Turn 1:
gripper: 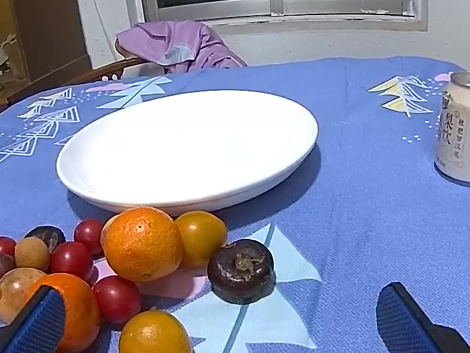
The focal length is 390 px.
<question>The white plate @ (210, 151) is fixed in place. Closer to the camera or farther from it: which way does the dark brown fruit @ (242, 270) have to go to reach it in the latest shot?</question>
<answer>farther</answer>
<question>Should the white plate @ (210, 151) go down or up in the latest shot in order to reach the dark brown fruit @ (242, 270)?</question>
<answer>down</answer>
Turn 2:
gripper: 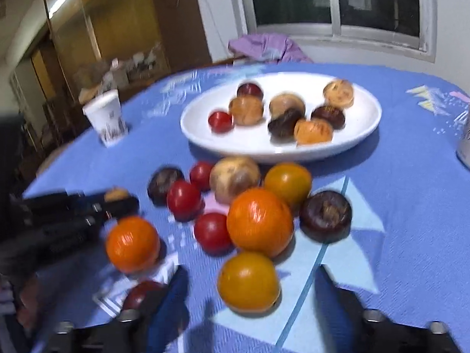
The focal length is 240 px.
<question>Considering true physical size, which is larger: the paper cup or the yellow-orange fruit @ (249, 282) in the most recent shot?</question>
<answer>paper cup</answer>
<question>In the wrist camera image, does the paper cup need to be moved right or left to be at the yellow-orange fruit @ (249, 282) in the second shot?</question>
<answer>right</answer>
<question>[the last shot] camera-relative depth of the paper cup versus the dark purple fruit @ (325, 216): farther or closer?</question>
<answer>farther</answer>
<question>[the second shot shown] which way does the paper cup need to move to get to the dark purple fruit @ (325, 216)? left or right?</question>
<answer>right</answer>
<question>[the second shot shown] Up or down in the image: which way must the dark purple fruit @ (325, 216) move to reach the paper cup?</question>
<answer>up</answer>
